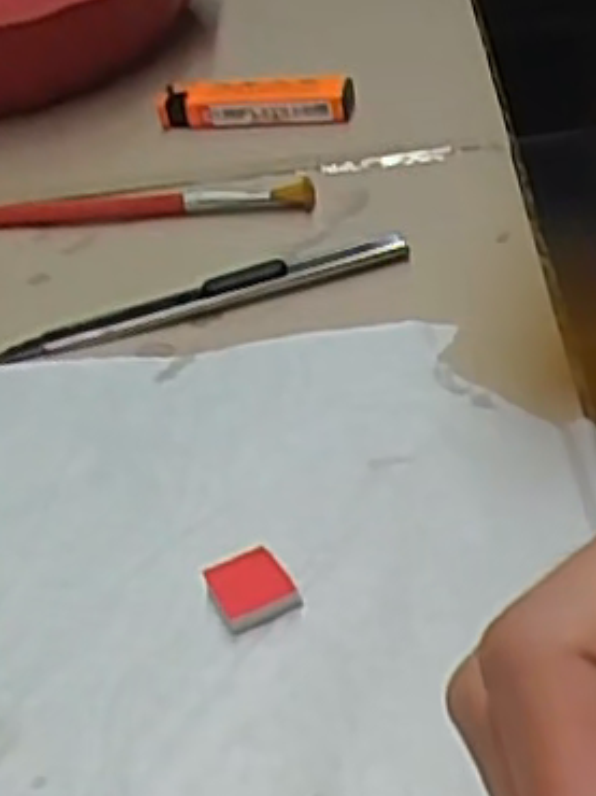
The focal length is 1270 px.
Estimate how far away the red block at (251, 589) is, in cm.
31.8
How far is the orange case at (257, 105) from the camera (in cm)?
53.1
